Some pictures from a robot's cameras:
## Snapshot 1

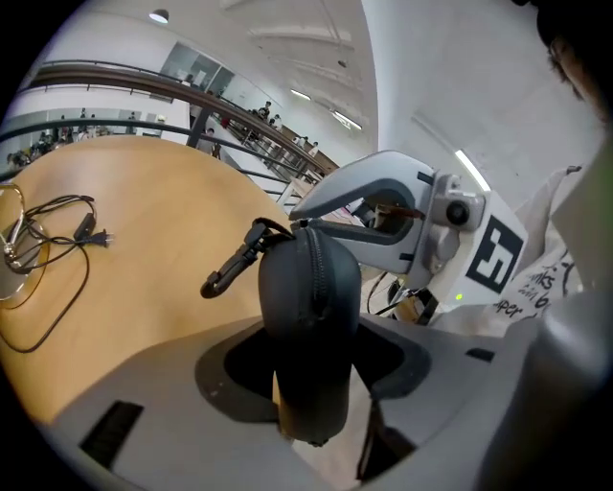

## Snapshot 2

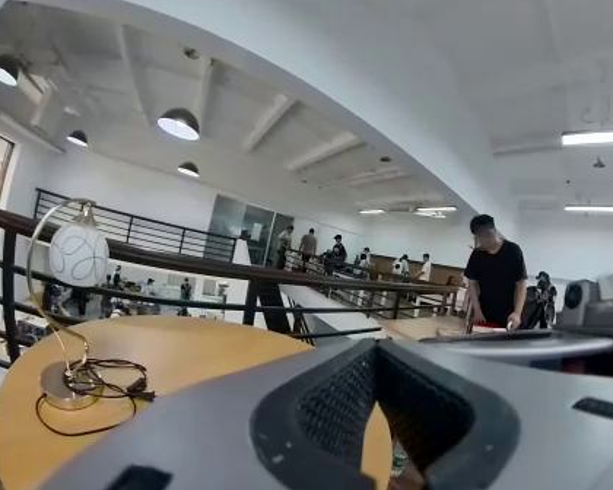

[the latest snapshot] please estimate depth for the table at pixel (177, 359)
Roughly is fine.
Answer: It's roughly 0.6 m from the lens.
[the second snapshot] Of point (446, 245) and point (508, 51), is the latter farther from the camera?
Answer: no
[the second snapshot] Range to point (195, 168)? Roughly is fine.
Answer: About 4.7 m.
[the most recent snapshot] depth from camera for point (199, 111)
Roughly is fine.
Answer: Roughly 4.0 m.
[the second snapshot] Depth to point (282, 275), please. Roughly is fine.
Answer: About 1.3 m.
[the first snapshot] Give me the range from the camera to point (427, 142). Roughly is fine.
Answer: Roughly 2.5 m.
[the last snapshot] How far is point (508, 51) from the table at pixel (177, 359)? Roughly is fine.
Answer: That's roughly 3.3 m.
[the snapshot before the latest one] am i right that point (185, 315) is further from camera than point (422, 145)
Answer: no
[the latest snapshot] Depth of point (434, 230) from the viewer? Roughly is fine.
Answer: Somewhere near 5.2 m.
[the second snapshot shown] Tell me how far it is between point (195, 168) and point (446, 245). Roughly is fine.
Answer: 6.3 m or so.
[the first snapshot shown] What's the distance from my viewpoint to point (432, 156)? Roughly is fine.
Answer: 2.8 m, roughly.
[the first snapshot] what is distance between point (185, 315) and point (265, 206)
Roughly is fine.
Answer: 0.5 m
